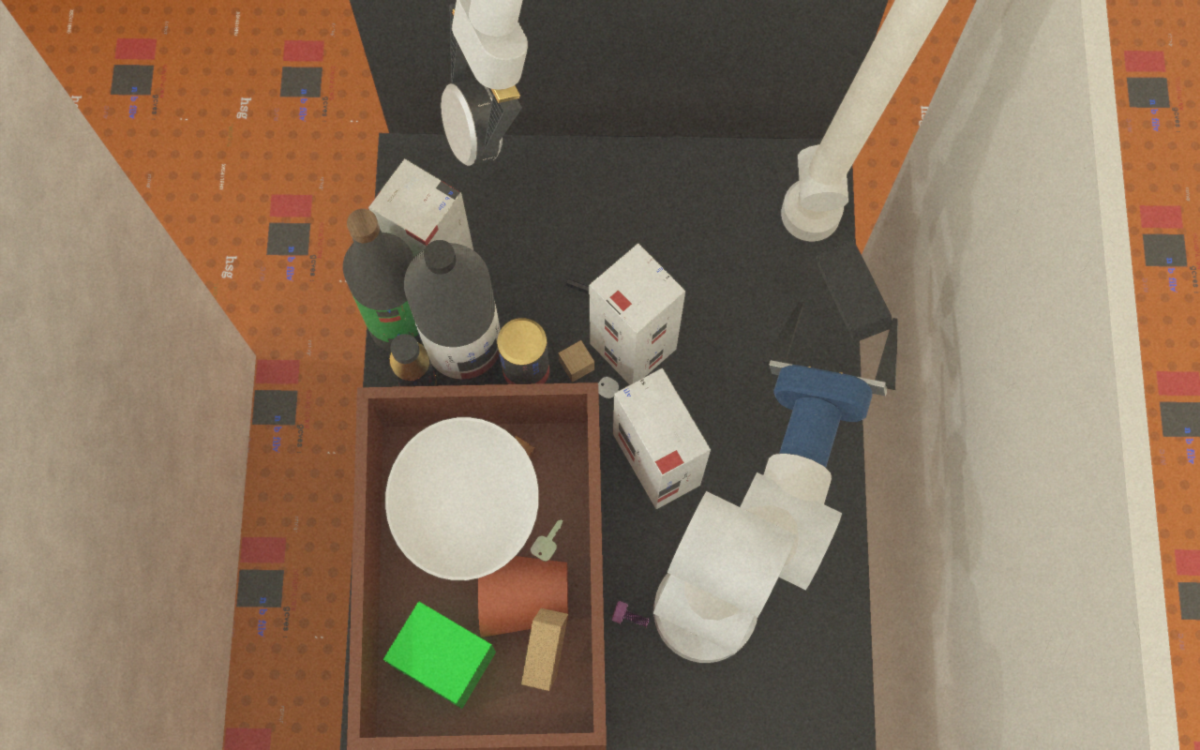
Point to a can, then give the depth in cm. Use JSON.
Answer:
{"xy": [523, 352], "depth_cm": 160.0}

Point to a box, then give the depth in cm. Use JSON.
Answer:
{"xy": [440, 654], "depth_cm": 156.5}

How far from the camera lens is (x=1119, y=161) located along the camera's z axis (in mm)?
1157

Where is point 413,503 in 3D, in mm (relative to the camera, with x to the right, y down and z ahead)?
(-201, 139, 1609)

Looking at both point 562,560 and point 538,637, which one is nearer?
point 538,637

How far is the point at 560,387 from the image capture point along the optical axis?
1.603 m

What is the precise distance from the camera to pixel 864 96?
1.469 metres

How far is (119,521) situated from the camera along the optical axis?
1.971m

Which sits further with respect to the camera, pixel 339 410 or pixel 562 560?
pixel 339 410

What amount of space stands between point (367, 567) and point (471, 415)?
0.706 feet

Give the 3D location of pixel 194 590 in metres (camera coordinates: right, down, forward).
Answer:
(-0.637, 0.338, 2.338)

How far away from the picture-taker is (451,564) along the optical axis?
158.1 cm

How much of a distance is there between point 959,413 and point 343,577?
53.27 inches

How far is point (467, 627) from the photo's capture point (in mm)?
1644

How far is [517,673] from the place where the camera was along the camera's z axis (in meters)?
1.629

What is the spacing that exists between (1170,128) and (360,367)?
1.611m

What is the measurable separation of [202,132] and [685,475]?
1633 mm

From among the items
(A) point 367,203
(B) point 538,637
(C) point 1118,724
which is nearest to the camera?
(C) point 1118,724

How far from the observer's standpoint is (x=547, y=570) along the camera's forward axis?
5.206ft
